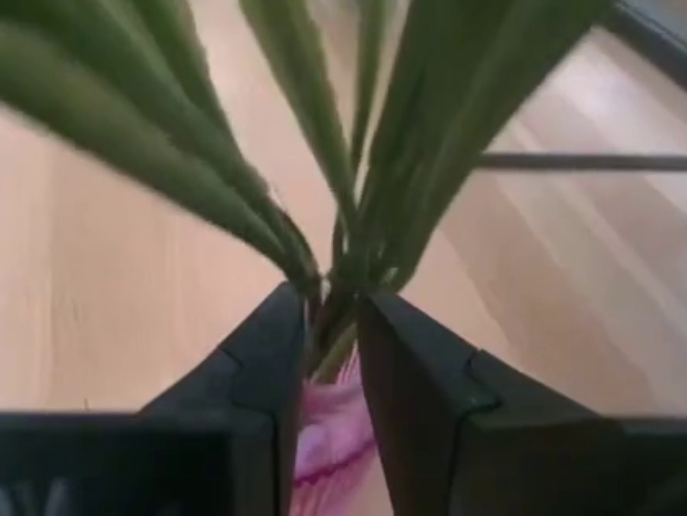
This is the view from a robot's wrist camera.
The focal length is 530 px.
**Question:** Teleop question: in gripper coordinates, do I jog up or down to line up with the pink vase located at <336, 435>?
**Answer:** Down.

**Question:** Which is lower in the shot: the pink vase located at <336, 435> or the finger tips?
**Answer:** The pink vase located at <336, 435>.

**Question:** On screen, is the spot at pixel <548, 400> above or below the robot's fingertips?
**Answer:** Below.

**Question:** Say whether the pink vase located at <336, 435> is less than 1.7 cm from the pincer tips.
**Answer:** No.

